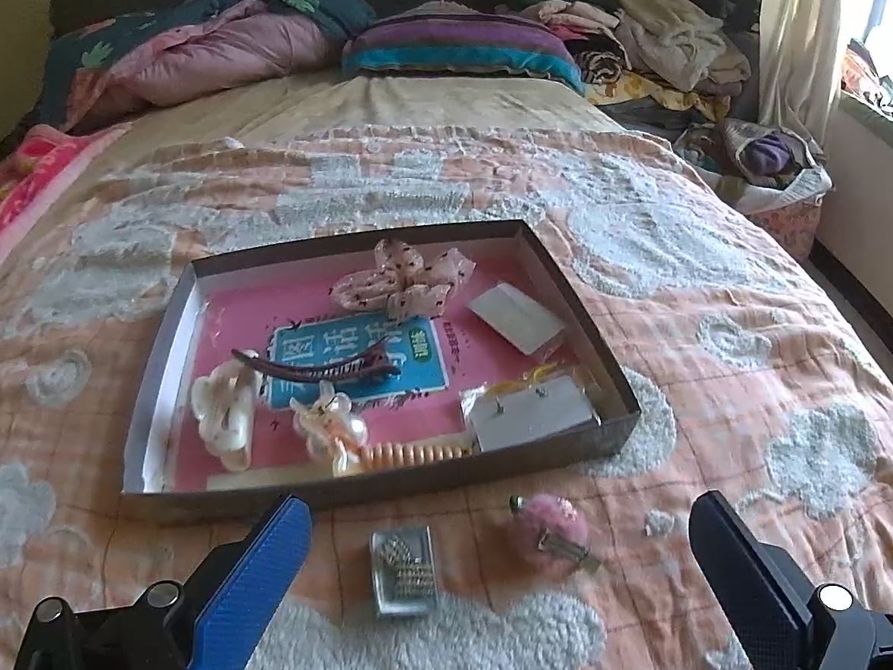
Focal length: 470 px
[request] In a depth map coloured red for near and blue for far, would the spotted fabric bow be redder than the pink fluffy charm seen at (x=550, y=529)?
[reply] No
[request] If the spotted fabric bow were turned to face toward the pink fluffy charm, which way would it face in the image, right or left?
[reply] Right
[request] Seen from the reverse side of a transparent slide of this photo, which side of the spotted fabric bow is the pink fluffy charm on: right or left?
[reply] Left
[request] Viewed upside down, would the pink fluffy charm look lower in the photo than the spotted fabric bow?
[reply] No
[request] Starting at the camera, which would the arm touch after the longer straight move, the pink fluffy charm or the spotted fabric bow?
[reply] The spotted fabric bow
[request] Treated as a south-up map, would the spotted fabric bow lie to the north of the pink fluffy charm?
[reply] No
